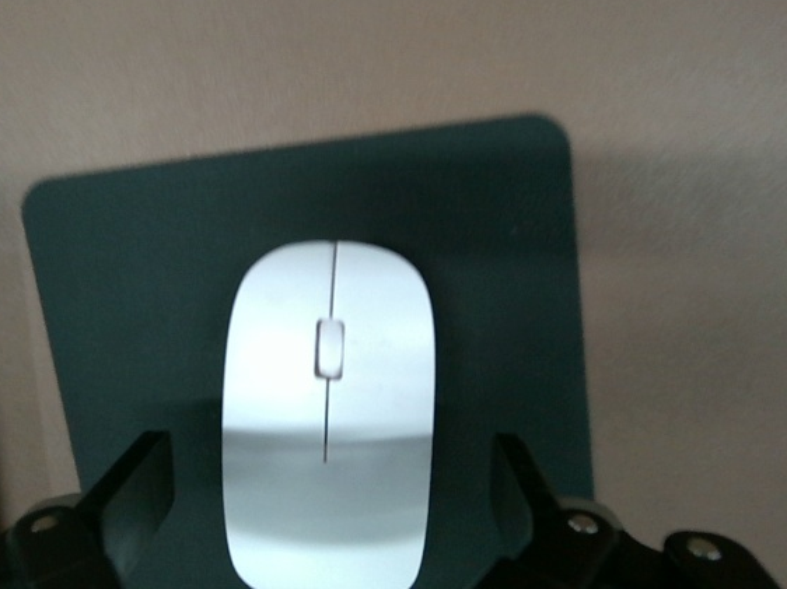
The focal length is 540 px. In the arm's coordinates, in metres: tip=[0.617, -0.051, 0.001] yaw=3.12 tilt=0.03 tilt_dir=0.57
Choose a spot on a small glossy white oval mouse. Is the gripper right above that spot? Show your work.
Small glossy white oval mouse: at (328, 406)
Going straight down, the gripper lands at: (331, 464)
Gap right in the picture: about 0.002 m
Gap up in the picture: about 0.023 m
Picture right, in the arm's axes = (cos(yaw), sin(yaw)) = (cos(3.12), sin(3.12)) = (-1.000, 0.022)
Picture up, in the arm's axes = (-sin(yaw), cos(yaw)) = (-0.022, -1.000)
Move = gap right * picture right + gap up * picture up = 0.002 * (-1.000, 0.022) + 0.023 * (-0.022, -1.000) = (-0.003, -0.023) m
Goal = tip + move = (0.617, -0.051) + (-0.003, -0.023) = (0.614, -0.074) m
Length of the move = sqrt((-0.003)^2 + (-0.023)^2) = 0.023 m
Lined up (within 0.02 m)? 0.023 >= 0.02, so no
